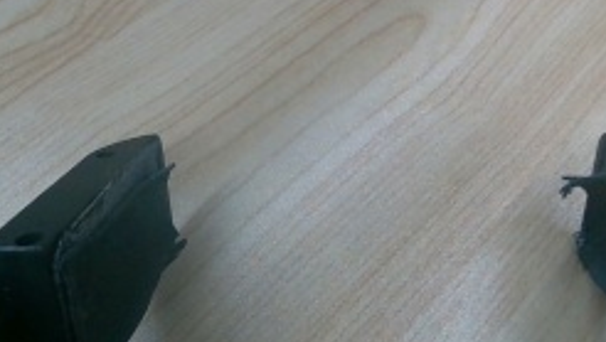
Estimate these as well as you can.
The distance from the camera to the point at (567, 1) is 12 cm.
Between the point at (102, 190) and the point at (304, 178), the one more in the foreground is the point at (102, 190).
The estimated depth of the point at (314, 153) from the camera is 11 cm.
